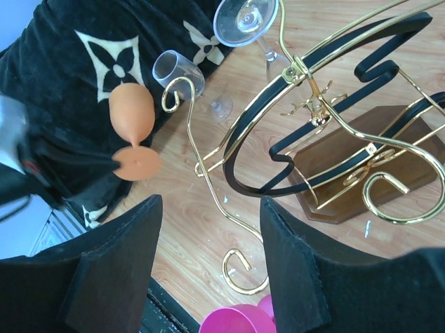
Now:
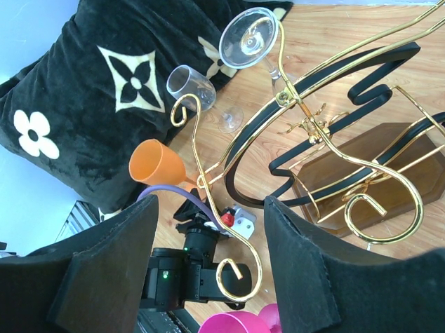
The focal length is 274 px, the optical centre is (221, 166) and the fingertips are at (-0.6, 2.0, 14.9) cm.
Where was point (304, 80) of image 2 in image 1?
[312, 54]
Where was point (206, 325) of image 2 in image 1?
[208, 321]
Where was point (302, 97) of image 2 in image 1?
[311, 71]
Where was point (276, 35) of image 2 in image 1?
[276, 10]
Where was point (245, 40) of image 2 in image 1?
[241, 16]
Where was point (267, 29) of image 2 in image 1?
[266, 5]
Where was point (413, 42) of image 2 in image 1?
[423, 12]
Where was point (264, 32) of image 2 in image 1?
[262, 8]
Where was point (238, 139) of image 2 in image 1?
[239, 121]
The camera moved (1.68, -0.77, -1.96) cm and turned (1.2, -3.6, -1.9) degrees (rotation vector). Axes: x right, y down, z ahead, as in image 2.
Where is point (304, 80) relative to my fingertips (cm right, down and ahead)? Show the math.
In image 1: (312, 54)
Lens distortion: small
Corrected for the turn = (312, 54) rotated by (-1.2, 3.6, 1.9) degrees = (334, 61)
Shift in x = 334 - 304 = 30 px
Pixels from centre = 334 - 221 = 113 px
Depth = (focal length * move right - pixels from centre * move ahead) / shift = (274 * 1.68 - 113 * (-1.96)) / 30 = (460.32 - (-221.48)) / 30 = 681.8 / 30 = 22.7 cm
Right of the camera = (x - centre x) * depth / focal length = (304 - 221) * 22.7 / 274 = 6.9 cm
Down from the camera = (y - centre y) * depth / focal length = (80 - 166) * 22.7 / 274 = -7.1 cm
Offset = (right, down, depth) - fingertips = (6.9, -7.1, 22.7) - (-0.6, 2.0, 14.9) = (7.5, -9.1, 7.8) cm
Between the fingers? no
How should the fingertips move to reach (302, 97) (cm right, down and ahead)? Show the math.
In image 1: (311, 71)
Lens distortion: small
Corrected for the turn = (311, 71) rotated by (-1.2, 3.6, 1.9) degrees = (333, 79)
Shift in x = 333 - 302 = 31 px
Pixels from centre = 333 - 221 = 112 px
Depth = (focal length * move right - pixels from centre * move ahead) / shift = (274 * 1.68 - 112 * (-1.96)) / 31 = (460.32 - (-219.52)) / 31 = 679.84 / 31 = 21.9 cm
Right of the camera = (x - centre x) * depth / focal length = (302 - 221) * 21.9 / 274 = 6.5 cm
Down from the camera = (y - centre y) * depth / focal length = (97 - 166) * 21.9 / 274 = -5.5 cm
Offset = (right, down, depth) - fingertips = (6.5, -5.5, 21.9) - (-0.6, 2.0, 14.9) = (7.1, -7.5, 7.0) cm
Between the fingers? no
